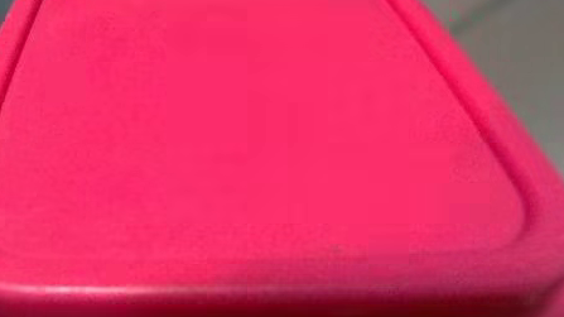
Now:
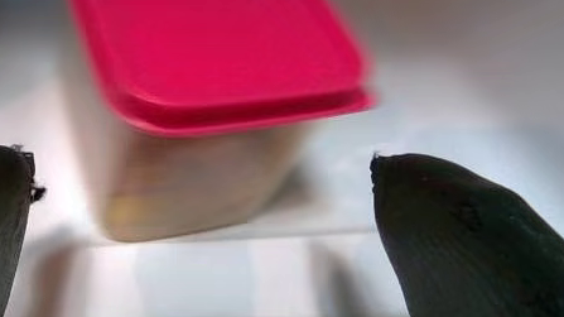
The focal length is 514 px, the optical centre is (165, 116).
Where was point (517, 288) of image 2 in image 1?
on the gripper
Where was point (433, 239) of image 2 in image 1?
on the gripper
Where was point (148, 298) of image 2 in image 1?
out of view
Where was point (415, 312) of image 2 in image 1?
on the gripper
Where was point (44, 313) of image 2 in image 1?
out of view
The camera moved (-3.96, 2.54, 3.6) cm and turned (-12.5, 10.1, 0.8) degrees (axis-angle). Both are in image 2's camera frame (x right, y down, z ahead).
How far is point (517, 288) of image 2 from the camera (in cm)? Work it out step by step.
Same point in image 1: it moves with the camera, so can't triangulate
Estimated depth ≈ 6.2 cm
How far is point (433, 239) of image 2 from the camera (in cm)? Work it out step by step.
Same point in image 1: it moves with the camera, so can't triangulate
Estimated depth ≈ 7.9 cm
